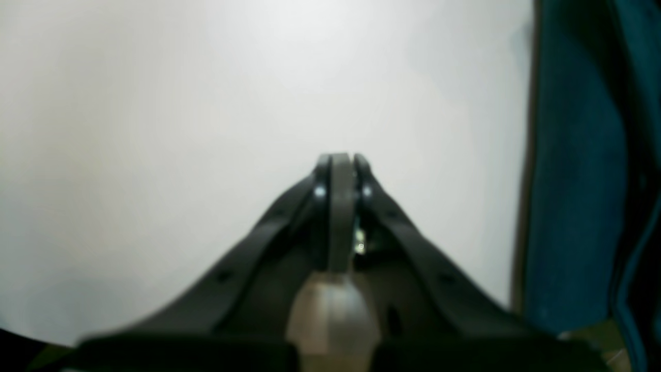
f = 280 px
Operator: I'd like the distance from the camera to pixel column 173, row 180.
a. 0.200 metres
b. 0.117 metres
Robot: b
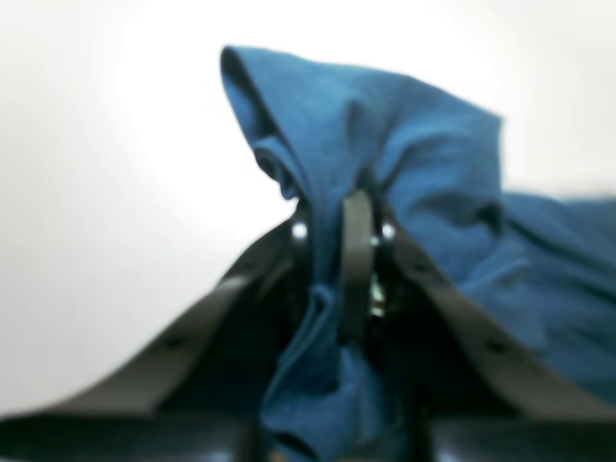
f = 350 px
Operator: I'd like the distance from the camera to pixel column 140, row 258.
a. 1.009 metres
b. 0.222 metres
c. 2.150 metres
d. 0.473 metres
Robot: b
